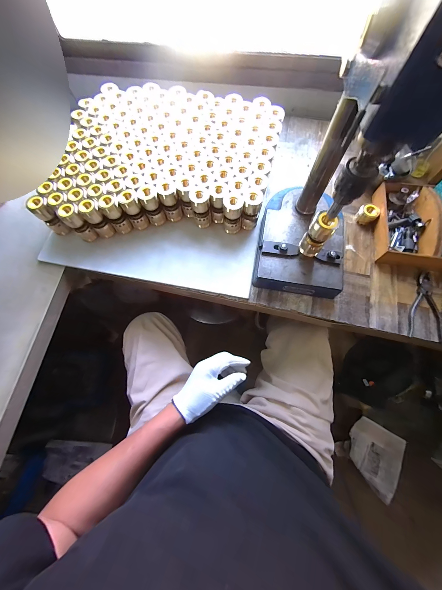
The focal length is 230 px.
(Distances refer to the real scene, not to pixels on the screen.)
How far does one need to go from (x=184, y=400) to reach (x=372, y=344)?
70.6 cm

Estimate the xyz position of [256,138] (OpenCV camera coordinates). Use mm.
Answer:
(82, -358, 524)

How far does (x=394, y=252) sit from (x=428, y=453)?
1.099 meters

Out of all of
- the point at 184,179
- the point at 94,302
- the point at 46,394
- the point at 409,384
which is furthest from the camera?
the point at 94,302

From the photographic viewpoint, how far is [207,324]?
1.217 meters

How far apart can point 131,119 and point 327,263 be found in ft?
1.879

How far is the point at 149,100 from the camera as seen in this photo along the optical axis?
22.83 inches

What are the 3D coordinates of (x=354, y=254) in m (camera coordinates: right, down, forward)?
(0.309, -0.094, 0.531)

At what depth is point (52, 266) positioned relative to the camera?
53.0cm

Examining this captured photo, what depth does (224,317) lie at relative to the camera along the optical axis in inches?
47.97

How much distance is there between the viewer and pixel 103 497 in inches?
13.25

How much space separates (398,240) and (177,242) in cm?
50.8

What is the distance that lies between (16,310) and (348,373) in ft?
3.309

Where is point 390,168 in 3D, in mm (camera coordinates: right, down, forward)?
(397, -294, 535)

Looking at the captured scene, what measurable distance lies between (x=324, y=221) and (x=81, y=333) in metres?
1.298

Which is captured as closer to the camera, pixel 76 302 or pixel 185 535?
pixel 185 535

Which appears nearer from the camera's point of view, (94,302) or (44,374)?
(44,374)

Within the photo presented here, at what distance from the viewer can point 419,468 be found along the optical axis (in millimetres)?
1009

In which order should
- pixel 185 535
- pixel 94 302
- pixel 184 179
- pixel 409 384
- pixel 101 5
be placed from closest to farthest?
pixel 185 535 < pixel 184 179 < pixel 101 5 < pixel 409 384 < pixel 94 302

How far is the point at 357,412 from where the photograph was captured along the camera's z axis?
1018 mm

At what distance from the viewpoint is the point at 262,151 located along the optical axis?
1.674 feet

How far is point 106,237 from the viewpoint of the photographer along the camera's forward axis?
558 mm
